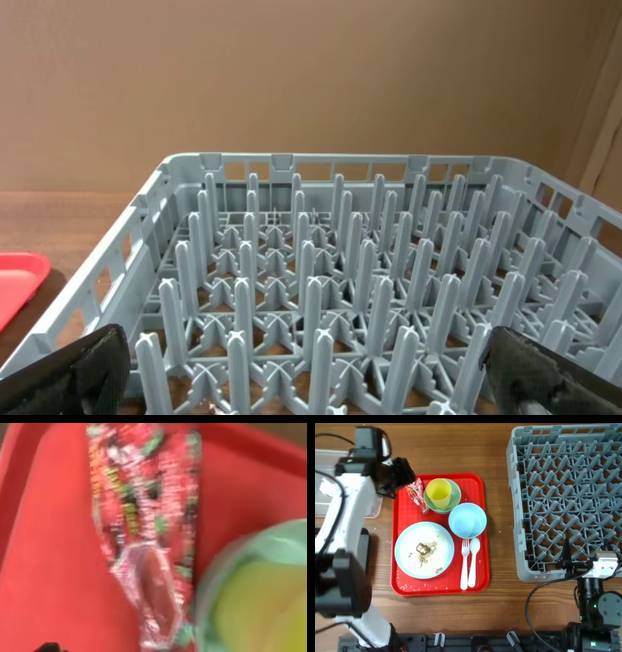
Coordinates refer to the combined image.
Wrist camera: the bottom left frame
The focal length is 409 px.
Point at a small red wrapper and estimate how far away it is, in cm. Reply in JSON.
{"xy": [145, 532], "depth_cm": 21.9}
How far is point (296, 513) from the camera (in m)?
0.260
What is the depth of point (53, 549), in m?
0.214
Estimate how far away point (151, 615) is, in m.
0.224
